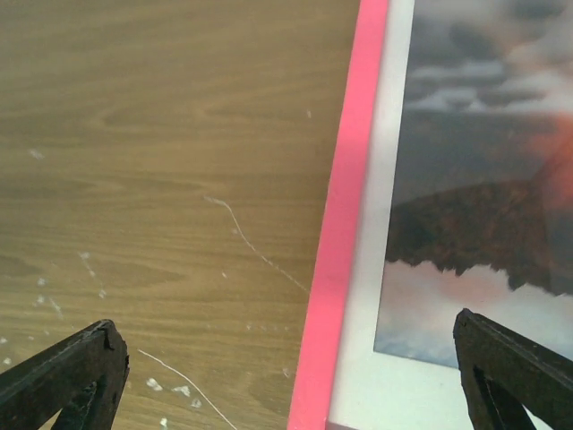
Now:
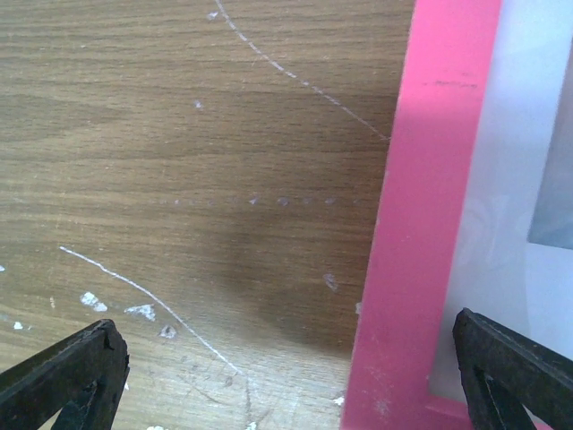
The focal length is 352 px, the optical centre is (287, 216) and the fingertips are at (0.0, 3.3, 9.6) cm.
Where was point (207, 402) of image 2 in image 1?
out of view
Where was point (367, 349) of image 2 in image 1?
[298, 405]
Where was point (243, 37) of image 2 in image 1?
[249, 243]
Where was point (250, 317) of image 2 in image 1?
[243, 394]
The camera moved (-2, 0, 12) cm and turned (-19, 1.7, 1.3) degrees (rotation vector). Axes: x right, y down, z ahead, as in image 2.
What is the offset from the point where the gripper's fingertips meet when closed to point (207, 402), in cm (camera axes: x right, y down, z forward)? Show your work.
Match in image 1: out of view, so can't triangulate
Depth ≈ 12.4 cm
Right of the camera = (x − centre x) × depth ÷ focal length = (207 − 287) × 12.4 ÷ 352 = -2.8 cm
Down from the camera = (y − centre y) × depth ÷ focal length = (402 − 216) × 12.4 ÷ 352 = 6.6 cm
Offset = (right, down, depth) − fingertips = (-2.8, 6.6, 12.4) − (0.0, 3.3, 9.6) = (-2.8, 3.3, 2.8) cm
Between the fingers? no
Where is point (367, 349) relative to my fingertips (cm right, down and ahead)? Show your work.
Match in image 1: (298, 405)
Lens distortion: small
Corrected for the turn = (298, 405) rotated by (19, -1.7, -1.3) degrees = (289, 273)
Disparity in x = 289 − 367 = -78 px
Pixels from centre = 289 − 287 = 2 px
Depth = (focal length × move right − pixels from centre × move ahead) ÷ disparity = (352 × (-2) − 2 × 12) ÷ (-78) = (-704 − 24) ÷ (-78) = -728 ÷ (-78) = 9.3 cm
Right of the camera = (x − centre x) × depth ÷ focal length = (367 − 287) × 9.3 ÷ 352 = 2.1 cm
Down from the camera = (y − centre y) × depth ÷ focal length = (349 − 216) × 9.3 ÷ 352 = 3.5 cm
Offset = (right, down, depth) − fingertips = (2.1, 3.5, 9.3) − (0.0, 3.3, 9.6) = (2.1, 0.2, -0.3) cm
Between the fingers? maybe
